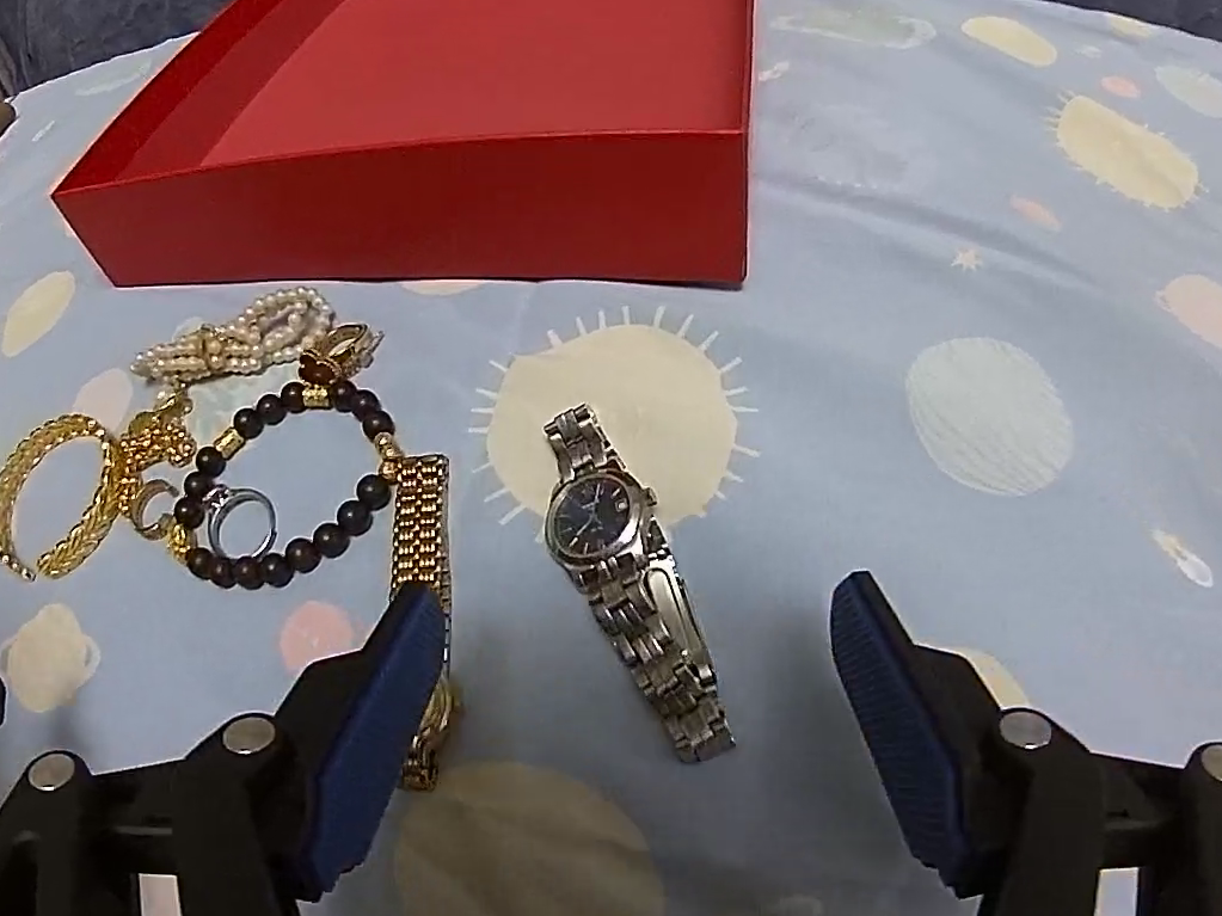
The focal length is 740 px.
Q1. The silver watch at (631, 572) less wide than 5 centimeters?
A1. Yes

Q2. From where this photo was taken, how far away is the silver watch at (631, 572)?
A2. 146 millimeters

